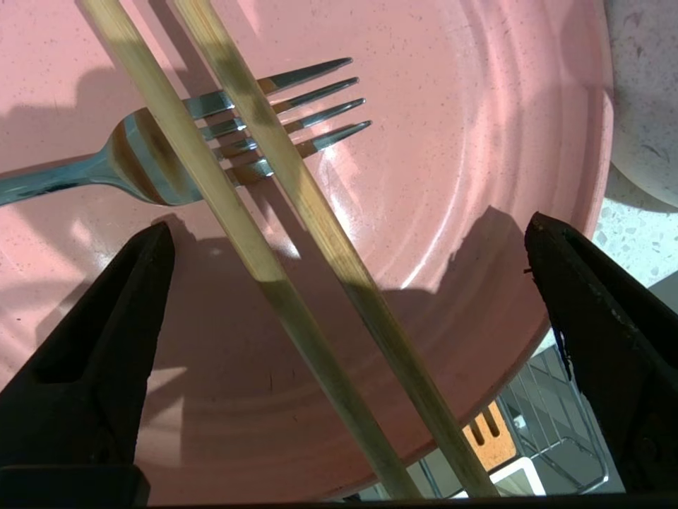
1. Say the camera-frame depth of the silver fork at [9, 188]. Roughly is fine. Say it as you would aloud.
one hundred fourteen millimetres
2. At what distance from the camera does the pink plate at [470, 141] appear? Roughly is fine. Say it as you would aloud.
one hundred forty-two millimetres
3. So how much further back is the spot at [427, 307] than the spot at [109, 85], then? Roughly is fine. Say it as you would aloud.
twenty-two millimetres
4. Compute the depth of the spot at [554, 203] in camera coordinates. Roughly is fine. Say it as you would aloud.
one hundred thirty-four millimetres
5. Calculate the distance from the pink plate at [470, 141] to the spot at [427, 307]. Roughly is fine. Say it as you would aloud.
fifty-two millimetres
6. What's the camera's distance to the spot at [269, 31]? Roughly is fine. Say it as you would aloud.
one hundred thirty millimetres
